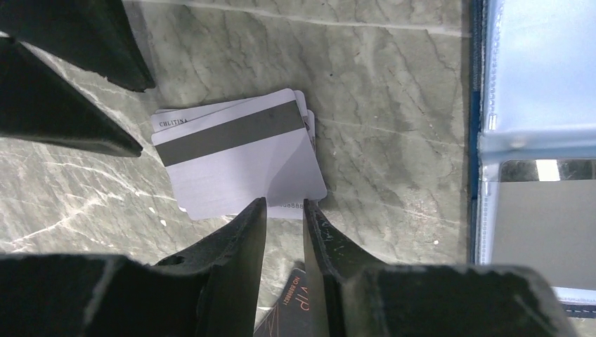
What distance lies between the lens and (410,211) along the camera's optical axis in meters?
0.141

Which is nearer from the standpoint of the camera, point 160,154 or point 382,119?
point 382,119

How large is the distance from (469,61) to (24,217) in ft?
1.032

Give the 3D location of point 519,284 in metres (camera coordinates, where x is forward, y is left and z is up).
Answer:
(0.032, -0.024, -0.012)

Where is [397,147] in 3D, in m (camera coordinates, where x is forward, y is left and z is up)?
(0.131, -0.043, 0.010)

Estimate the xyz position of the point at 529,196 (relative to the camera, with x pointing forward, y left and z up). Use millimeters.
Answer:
(114, -88, -10)

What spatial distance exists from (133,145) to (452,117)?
0.441 ft

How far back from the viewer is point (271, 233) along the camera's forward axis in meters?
0.169

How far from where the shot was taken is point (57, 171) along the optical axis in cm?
20.3

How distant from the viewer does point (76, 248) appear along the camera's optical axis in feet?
0.759

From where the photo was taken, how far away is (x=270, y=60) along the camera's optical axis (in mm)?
133

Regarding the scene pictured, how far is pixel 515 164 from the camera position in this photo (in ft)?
0.365

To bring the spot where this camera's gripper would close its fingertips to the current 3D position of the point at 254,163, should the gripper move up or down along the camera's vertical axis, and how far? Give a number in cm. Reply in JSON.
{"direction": "up", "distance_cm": 2.1}

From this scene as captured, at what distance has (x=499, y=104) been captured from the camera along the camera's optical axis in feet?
0.347

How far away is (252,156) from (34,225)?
0.685ft

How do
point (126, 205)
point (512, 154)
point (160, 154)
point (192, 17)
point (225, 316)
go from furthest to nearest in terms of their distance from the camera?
point (126, 205), point (160, 154), point (192, 17), point (512, 154), point (225, 316)

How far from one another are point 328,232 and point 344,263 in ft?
0.084

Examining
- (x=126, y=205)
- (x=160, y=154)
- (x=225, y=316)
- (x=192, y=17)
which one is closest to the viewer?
(x=225, y=316)

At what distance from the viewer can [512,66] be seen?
0.329ft

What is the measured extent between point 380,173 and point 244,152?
0.219ft

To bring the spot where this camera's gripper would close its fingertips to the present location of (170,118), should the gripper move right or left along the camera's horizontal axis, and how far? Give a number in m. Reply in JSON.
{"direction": "left", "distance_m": 0.060}

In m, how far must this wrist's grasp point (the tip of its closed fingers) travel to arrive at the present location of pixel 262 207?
0.019

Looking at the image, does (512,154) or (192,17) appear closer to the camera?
(512,154)

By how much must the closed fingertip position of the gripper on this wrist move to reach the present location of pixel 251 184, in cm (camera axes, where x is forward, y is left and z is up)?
(0.8, 1.7, 1.0)

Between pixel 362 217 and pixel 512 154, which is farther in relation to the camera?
pixel 362 217

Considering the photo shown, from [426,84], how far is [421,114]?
0.039 feet

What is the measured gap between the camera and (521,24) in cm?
9.5
